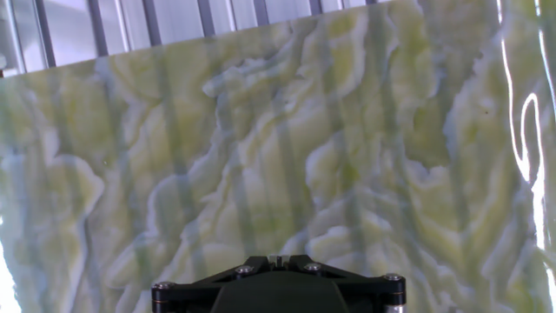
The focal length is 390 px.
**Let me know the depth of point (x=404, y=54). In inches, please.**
Approximately 11.2 inches.

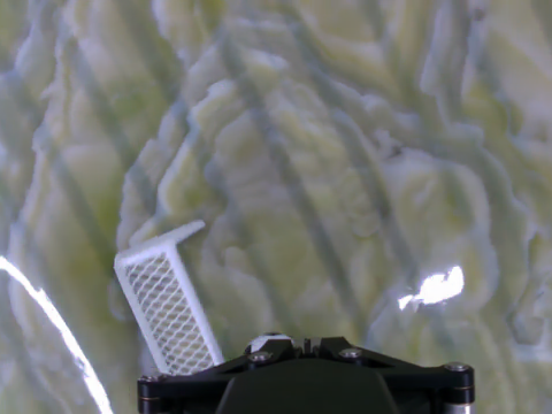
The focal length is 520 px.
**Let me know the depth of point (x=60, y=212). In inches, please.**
Approximately 12.4 inches.

